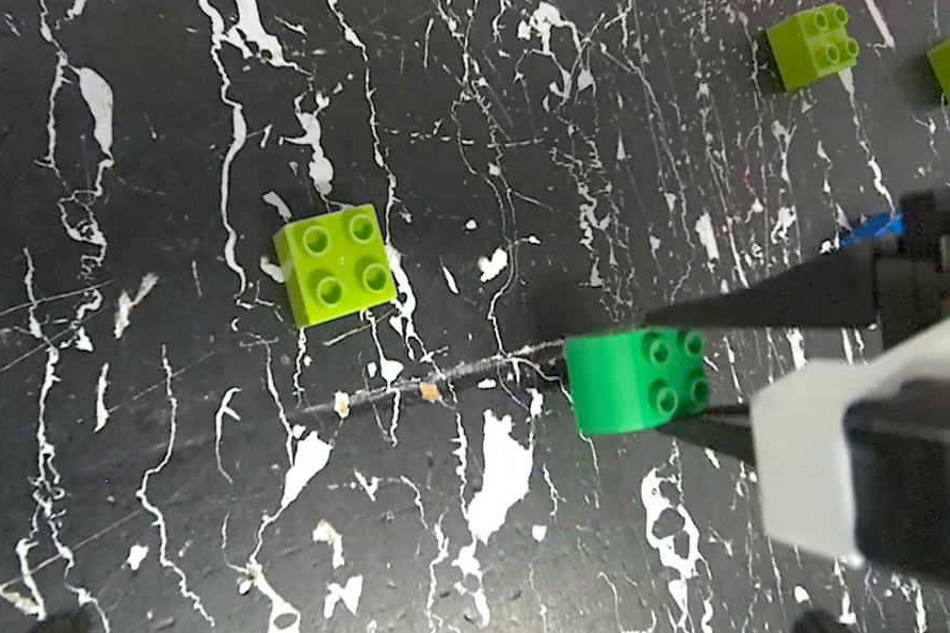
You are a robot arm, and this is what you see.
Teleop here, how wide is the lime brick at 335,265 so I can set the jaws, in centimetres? Roughly 3.4 centimetres
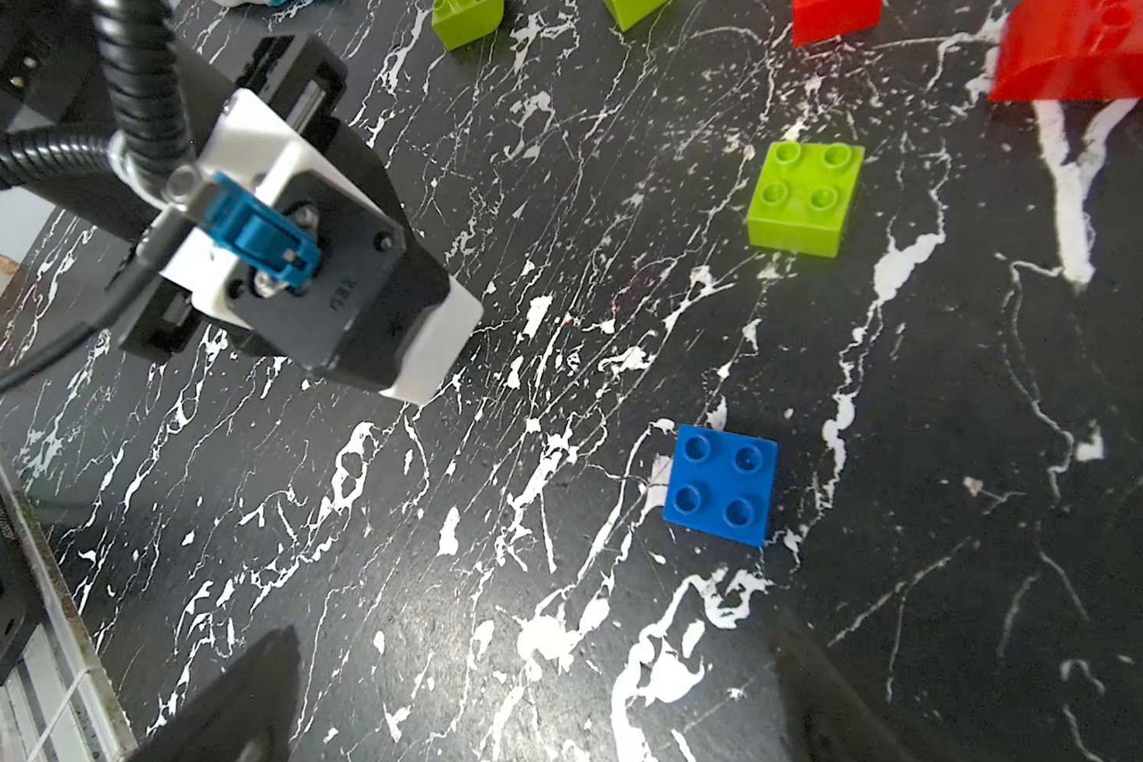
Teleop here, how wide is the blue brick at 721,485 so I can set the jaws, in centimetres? Roughly 3.2 centimetres
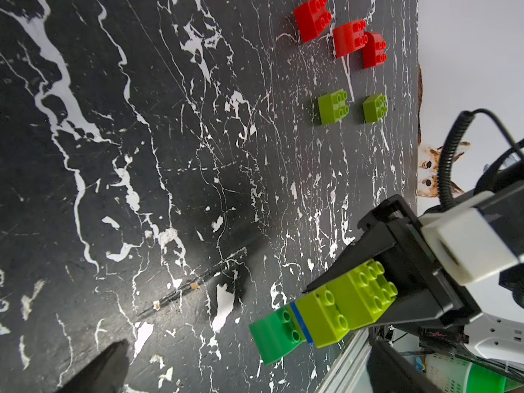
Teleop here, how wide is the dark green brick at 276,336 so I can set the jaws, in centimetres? Roughly 3.1 centimetres
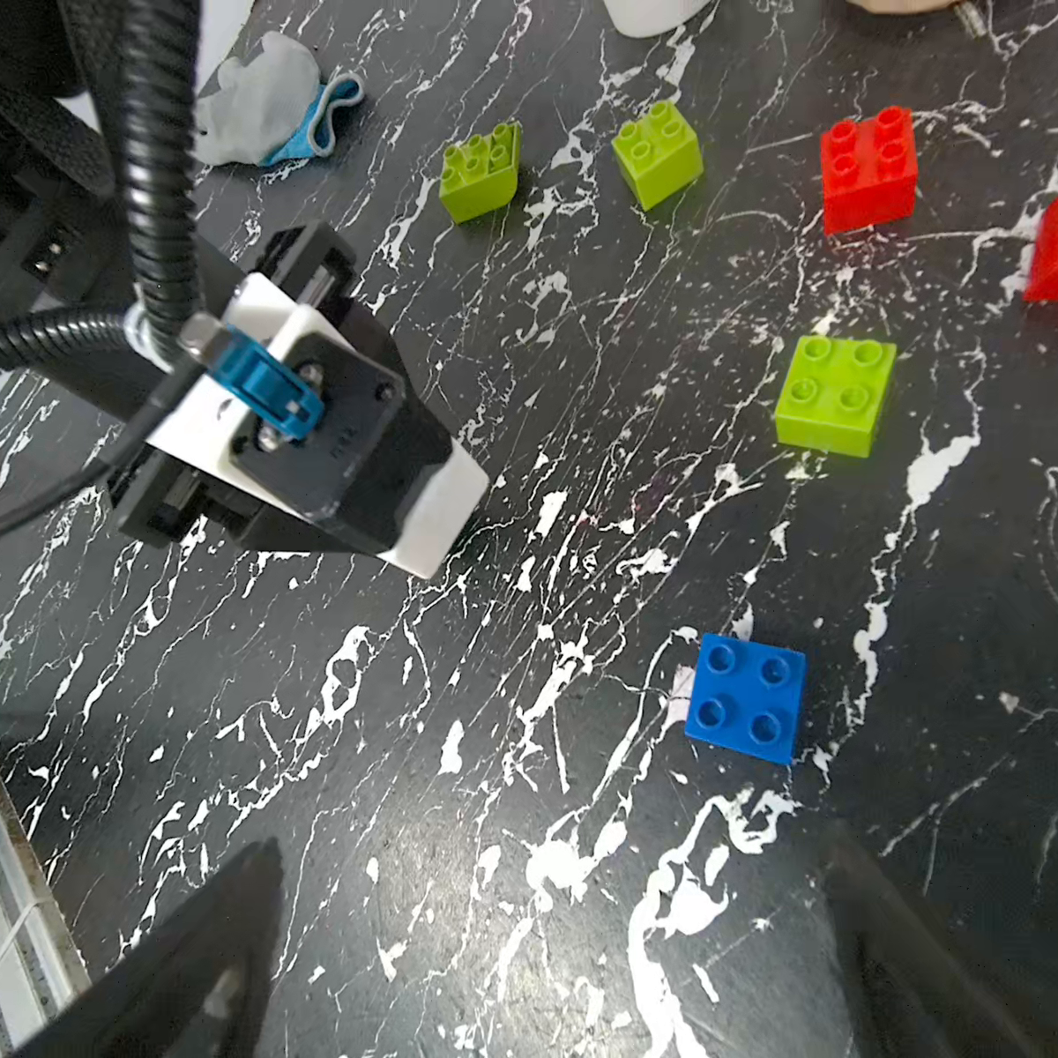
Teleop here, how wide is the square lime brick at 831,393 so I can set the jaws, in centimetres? Roughly 3.2 centimetres
